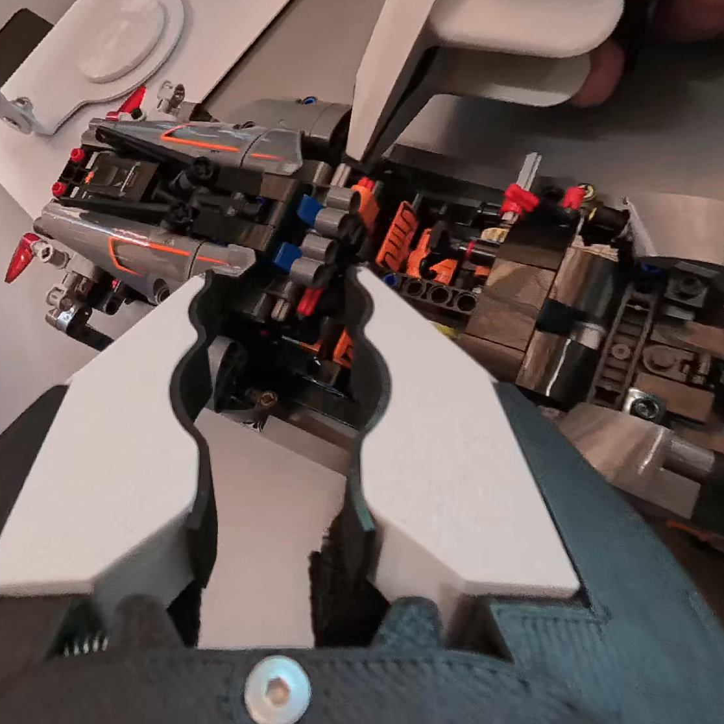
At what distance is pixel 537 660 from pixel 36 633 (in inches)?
2.13

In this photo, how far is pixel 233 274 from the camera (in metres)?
0.145

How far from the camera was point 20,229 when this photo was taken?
0.270 metres

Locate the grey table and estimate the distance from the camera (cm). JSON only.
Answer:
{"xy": [669, 124], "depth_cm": 19.4}

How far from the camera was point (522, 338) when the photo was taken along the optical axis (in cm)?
14.2

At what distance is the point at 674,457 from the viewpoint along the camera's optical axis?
0.402 feet

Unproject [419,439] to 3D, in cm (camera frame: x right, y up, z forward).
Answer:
(0.8, -1.2, 8.5)

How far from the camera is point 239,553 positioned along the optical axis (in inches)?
7.40

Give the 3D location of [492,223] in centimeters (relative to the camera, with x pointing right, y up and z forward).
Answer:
(3.8, 4.4, 16.9)

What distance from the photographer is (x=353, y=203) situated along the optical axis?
15.2 cm

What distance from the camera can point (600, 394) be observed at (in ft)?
0.475

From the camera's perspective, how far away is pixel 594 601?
6.7 cm
